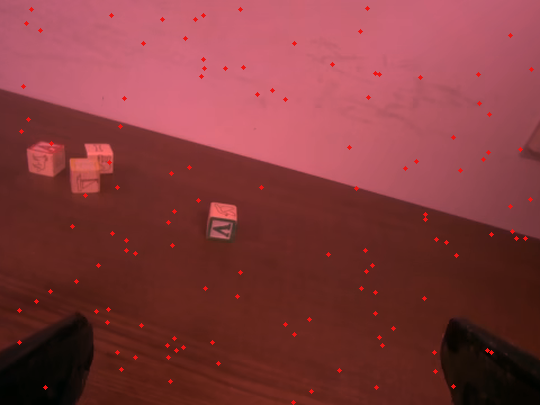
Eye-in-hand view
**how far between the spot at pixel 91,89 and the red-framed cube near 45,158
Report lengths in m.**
About 0.231 m

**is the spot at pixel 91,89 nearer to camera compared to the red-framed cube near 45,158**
No

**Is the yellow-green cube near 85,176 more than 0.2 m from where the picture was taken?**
Yes

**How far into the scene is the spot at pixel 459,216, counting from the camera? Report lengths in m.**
About 0.627 m

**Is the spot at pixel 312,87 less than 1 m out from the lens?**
Yes

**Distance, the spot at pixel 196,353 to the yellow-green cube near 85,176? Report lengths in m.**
About 0.253 m

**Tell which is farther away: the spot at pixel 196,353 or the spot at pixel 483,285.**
The spot at pixel 483,285

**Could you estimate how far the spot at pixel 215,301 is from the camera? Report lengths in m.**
About 0.331 m

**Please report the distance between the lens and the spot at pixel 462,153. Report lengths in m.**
About 0.574 m

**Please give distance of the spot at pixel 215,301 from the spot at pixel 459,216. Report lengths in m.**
About 0.482 m

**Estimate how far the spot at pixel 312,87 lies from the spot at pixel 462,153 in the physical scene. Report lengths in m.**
About 0.258 m

